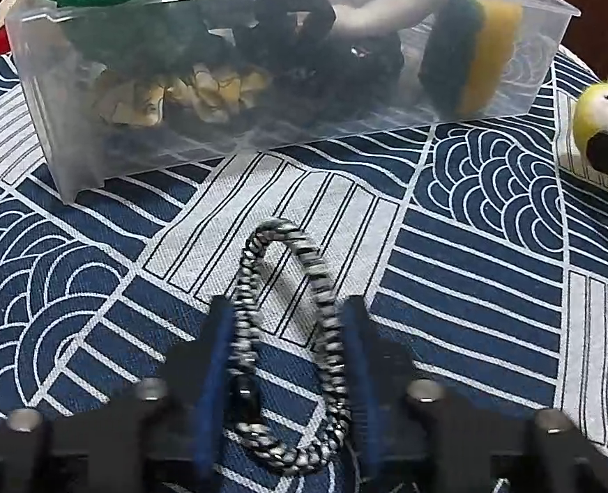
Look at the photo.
The estimated depth of the point at column 347, row 102 from the camera is 7 in.
The distance from the point at column 518, row 113 to the point at column 199, row 227 is 7 in.
From the viewpoint of this photo, the point at column 56, row 407 is 4 in away.
